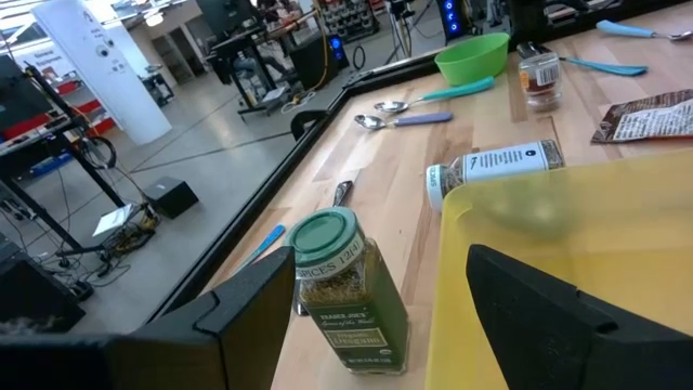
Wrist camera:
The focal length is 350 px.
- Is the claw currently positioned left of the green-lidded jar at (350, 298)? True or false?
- false
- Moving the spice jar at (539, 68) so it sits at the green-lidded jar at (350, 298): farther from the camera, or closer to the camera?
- closer
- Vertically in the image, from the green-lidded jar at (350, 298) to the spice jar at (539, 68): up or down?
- up
